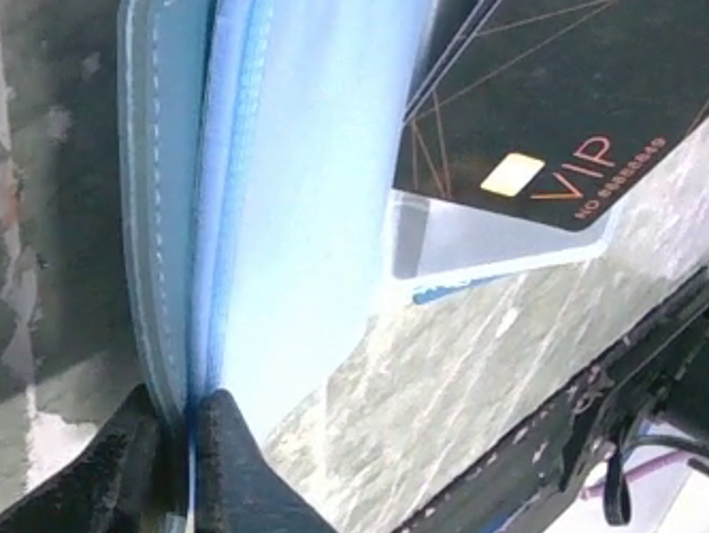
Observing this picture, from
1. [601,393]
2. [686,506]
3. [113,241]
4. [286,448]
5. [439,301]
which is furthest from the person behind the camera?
[686,506]

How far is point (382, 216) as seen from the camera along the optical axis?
0.575 feet

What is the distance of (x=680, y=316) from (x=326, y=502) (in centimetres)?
27.4

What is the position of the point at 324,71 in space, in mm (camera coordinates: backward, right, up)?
(-132, -5, 28)

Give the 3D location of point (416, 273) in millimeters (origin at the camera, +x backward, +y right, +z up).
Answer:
(-199, 12, -2)

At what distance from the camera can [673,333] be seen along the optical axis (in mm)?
468

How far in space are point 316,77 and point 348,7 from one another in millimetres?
11

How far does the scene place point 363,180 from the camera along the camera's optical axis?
16.0 centimetres

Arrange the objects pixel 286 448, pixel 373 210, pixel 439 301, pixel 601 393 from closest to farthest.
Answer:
pixel 373 210
pixel 286 448
pixel 439 301
pixel 601 393

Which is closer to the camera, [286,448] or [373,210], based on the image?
[373,210]

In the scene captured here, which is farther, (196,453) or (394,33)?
(394,33)

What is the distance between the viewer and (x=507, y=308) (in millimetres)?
298

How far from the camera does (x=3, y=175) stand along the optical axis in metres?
0.12

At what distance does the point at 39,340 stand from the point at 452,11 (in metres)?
0.09

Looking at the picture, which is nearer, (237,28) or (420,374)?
(237,28)

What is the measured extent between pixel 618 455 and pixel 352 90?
35.0 cm

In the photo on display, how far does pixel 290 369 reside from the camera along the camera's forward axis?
0.17m

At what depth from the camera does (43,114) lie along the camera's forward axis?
12.0 centimetres

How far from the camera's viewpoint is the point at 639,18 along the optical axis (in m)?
0.17

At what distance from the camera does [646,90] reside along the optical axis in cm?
17.5

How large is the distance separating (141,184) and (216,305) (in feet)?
0.08

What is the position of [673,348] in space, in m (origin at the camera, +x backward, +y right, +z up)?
(-0.474, 0.154, -0.041)

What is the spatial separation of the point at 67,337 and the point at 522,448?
28.1 cm
